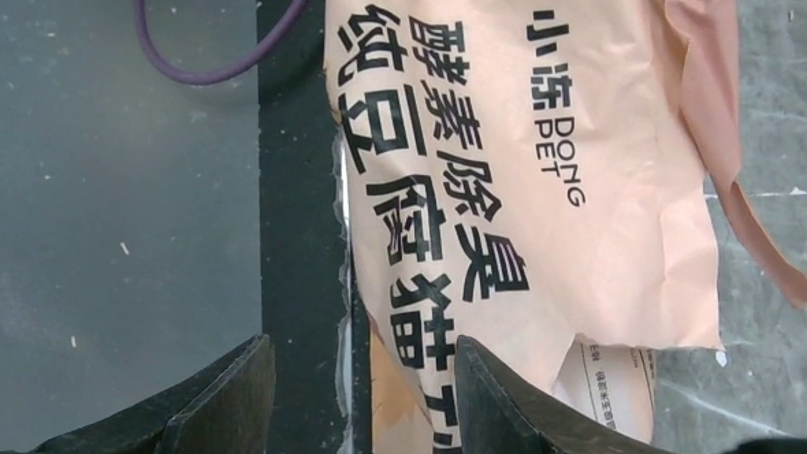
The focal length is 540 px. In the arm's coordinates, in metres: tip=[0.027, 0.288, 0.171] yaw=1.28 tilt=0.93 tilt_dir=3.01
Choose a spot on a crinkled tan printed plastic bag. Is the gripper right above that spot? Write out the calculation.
Crinkled tan printed plastic bag: pixel (527, 170)
Where the gripper would land: (378, 344)
Error right in the image: about 0.047 m
Error up in the image: about 0.058 m
Image right, in the arm's axes = (cos(yaw), sin(yaw)) = (cos(1.28), sin(1.28)) = (0.287, 0.958)
Image up, in the arm's axes = (-sin(yaw), cos(yaw)) = (-0.958, 0.287)
Move = error right * image right + error up * image up = 0.047 * (0.287, 0.958) + 0.058 * (-0.958, 0.287) = (-0.042, 0.062) m
New position = tip + move = (0.027, 0.288) + (-0.042, 0.062) = (-0.015, 0.350) m
Distance to move = sqrt((-0.042)^2 + 0.062^2) = 0.075 m
Lined up (within 0.02 m)? 0.075 >= 0.02, so no
